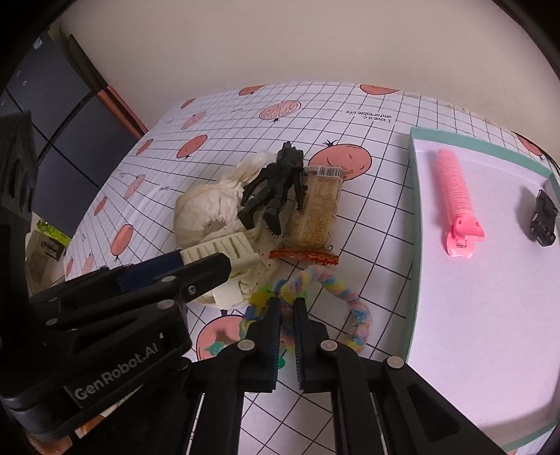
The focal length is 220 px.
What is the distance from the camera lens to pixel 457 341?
0.109 metres

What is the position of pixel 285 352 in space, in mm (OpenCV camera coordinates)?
(1, 81, 152)

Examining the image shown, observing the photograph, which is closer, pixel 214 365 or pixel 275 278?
pixel 214 365

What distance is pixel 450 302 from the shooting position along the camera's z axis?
0.124 metres

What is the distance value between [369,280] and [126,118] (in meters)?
1.713

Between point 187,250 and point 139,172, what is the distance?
42.4 cm

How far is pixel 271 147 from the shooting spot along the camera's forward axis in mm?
267

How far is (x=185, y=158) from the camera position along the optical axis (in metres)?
0.340

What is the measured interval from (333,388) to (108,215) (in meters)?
0.552

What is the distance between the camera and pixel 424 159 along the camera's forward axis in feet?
0.596

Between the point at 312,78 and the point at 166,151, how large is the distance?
1.148 feet

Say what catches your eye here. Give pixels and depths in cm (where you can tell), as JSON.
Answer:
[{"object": "teal-rimmed tray", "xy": [490, 315]}, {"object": "cream hair clip", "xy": [224, 250]}, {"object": "pastel rope ring", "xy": [357, 308]}, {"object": "pink hair clip", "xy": [455, 196], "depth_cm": 13.1}]

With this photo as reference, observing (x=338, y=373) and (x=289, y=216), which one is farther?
(x=289, y=216)

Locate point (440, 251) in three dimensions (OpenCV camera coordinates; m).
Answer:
(0.128, 0.003, 0.142)

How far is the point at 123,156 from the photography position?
109.9 centimetres

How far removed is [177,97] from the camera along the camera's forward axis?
0.650 meters

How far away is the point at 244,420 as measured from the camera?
5.21 inches

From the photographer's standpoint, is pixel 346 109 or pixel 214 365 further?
pixel 346 109
